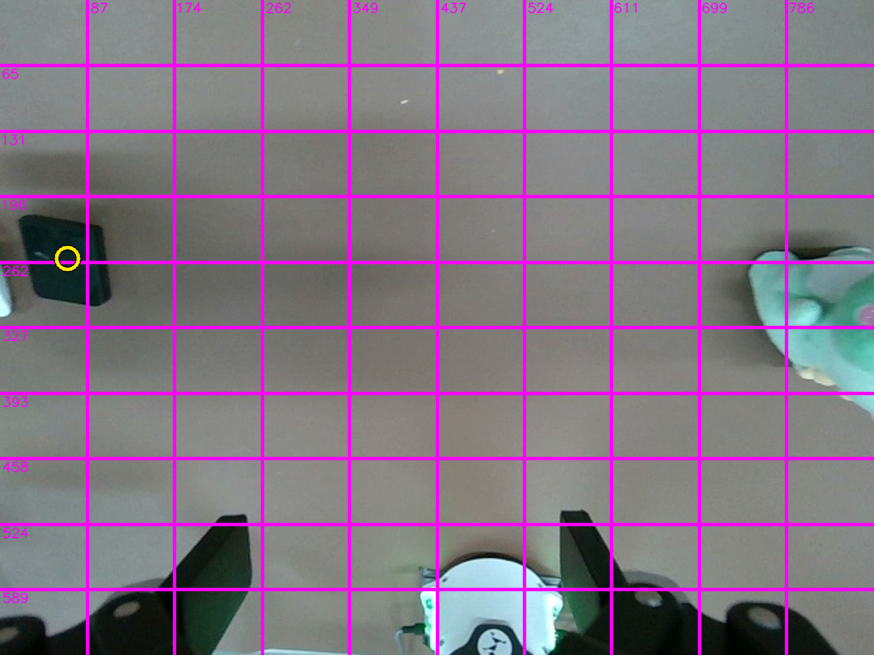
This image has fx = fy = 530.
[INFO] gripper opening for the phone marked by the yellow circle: 7.9 centimetres
